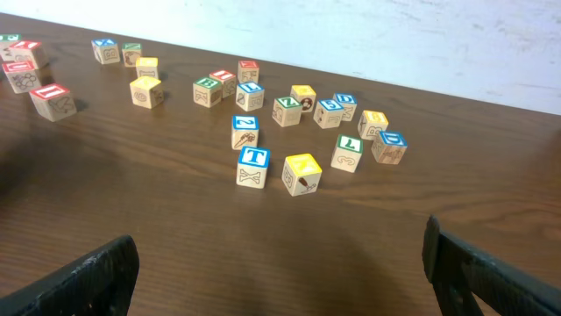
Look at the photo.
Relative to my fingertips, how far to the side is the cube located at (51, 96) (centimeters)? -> 26.1 to the left
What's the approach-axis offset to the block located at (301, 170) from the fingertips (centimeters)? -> 18.1
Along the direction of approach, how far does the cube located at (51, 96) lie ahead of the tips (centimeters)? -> 24.8
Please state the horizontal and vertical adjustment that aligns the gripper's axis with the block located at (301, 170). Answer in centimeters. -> 2.2 to the right; 6.0 down
